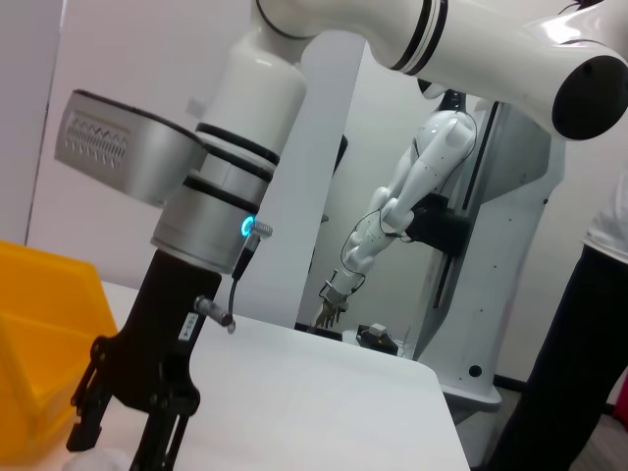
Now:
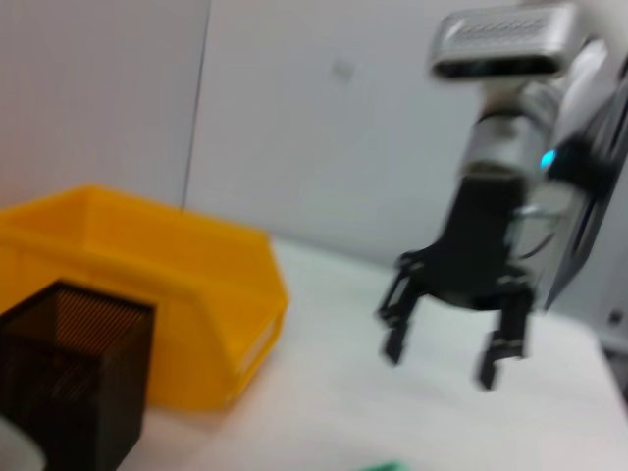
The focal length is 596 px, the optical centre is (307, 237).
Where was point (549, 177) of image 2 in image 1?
[411, 234]
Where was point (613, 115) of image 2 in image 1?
[464, 178]
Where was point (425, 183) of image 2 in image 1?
[280, 225]
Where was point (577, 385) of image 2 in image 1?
[418, 414]
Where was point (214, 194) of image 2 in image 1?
[58, 237]
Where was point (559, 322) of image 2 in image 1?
[407, 358]
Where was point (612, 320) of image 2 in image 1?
[473, 370]
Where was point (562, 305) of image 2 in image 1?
[428, 357]
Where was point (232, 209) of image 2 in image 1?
[78, 252]
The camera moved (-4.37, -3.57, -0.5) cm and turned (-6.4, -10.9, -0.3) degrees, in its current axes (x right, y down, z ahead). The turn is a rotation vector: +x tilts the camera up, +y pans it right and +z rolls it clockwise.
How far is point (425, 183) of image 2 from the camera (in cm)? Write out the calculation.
In image 1: (280, 225)
Lens distortion: small
Without the rotation = (280, 225) rotated by (6.4, 10.9, 0.3) degrees = (395, 157)
Shift in x = 395 − 425 = -30 px
Pixels from centre = 395 − 307 = 88 px
Depth = (focal length × move right − pixels from centre × move ahead) ÷ shift = (596 × (-4.37) − 88 × (-0.5)) ÷ (-30) = (-2604.52 − (-44)) ÷ (-30) = -2560.52 ÷ (-30) = 85.4 cm
